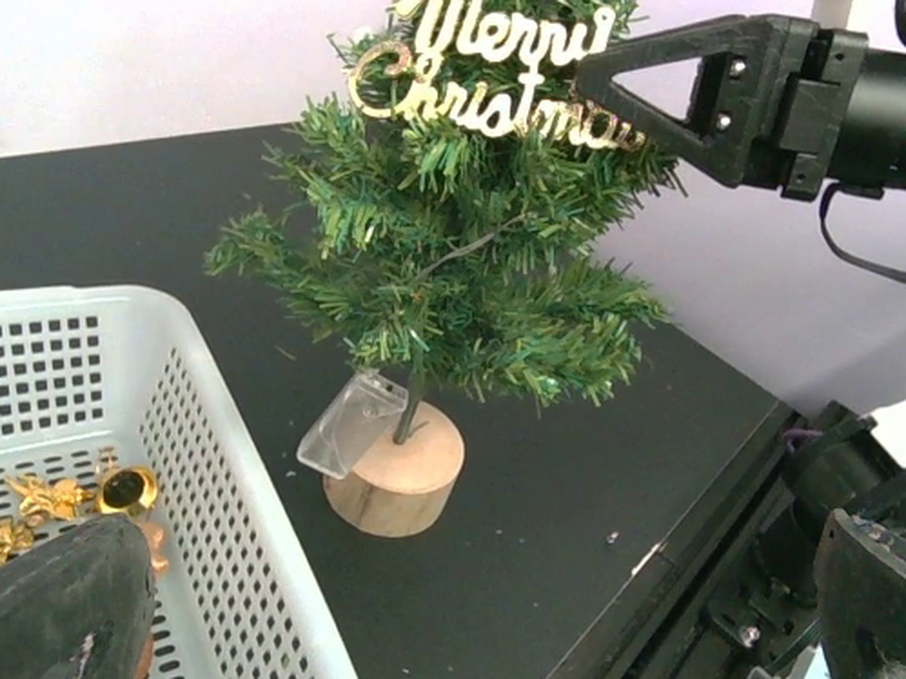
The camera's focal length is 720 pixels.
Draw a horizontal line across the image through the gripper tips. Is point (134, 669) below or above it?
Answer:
below
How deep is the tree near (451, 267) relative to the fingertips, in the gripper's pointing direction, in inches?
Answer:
10.4 in
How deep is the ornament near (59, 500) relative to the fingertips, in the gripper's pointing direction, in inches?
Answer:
10.3 in
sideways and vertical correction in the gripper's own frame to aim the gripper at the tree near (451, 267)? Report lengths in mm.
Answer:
21 mm to the left; 66 mm down
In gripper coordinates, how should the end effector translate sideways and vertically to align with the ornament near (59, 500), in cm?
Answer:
26.1 cm to the left; 21.7 cm down
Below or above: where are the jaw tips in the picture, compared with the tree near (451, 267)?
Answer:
below
